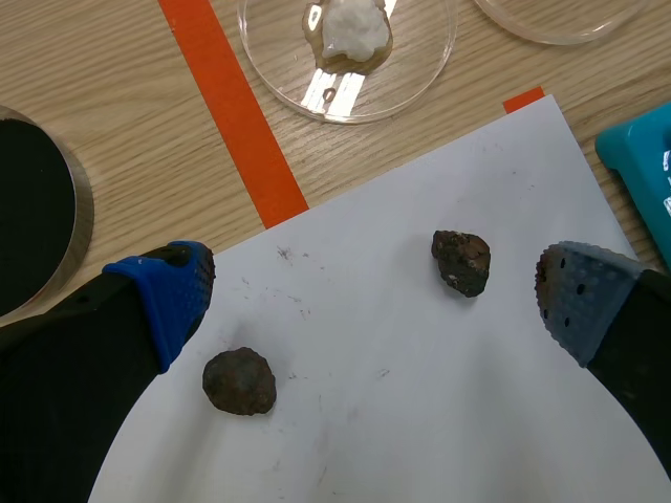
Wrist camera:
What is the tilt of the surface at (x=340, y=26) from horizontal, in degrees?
23°.

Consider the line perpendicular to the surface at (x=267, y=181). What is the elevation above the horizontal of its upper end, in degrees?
90°.

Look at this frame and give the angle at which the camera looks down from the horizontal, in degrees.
84°.

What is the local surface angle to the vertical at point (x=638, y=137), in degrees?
85°.

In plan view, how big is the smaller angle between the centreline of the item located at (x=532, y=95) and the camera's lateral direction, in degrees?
27°.

